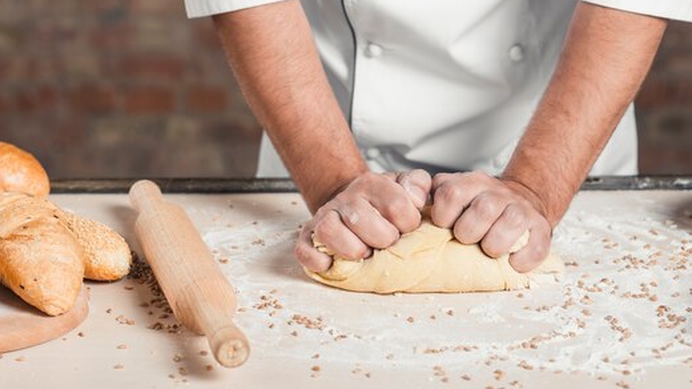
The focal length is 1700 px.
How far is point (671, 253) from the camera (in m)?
1.781
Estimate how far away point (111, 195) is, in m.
2.027
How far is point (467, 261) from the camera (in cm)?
168.2
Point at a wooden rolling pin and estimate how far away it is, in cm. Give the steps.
Position in the image: (188, 273)
Edges: (136, 183), (240, 364)
Apparent size = sqrt((240 - 136)**2 + (364 - 183)**2) = 209 px
Physical size ~ 20.1 cm
Depth = focal length * physical size / apparent size = 1700 * 20.1 / 209 = 163.5 cm
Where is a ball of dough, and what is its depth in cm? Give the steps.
Position in the image: (429, 265)
Edges: (306, 271), (562, 265)
Apparent size = sqrt((562 - 306)**2 + (271 - 265)**2) = 256 px
Physical size ~ 25.3 cm
Depth = focal length * physical size / apparent size = 1700 * 25.3 / 256 = 168.0 cm
